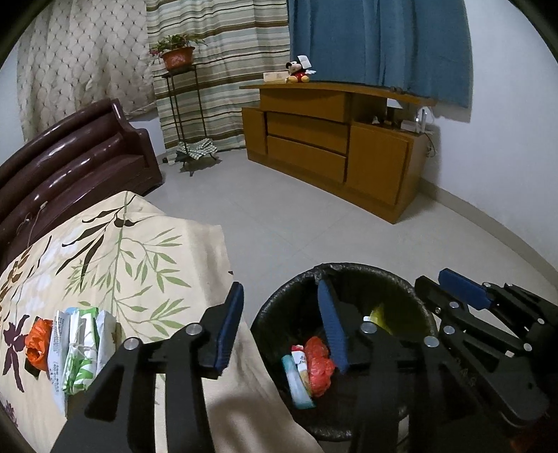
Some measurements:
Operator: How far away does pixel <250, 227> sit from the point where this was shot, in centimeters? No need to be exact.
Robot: 117 cm
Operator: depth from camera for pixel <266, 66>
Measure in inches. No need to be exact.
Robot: 63 in
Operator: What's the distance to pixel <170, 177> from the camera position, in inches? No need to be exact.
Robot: 71 in
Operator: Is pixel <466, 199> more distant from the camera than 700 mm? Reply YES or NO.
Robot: YES
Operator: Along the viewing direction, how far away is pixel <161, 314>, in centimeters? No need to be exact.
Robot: 14 cm
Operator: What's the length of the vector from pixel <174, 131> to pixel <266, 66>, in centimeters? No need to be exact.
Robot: 109 cm
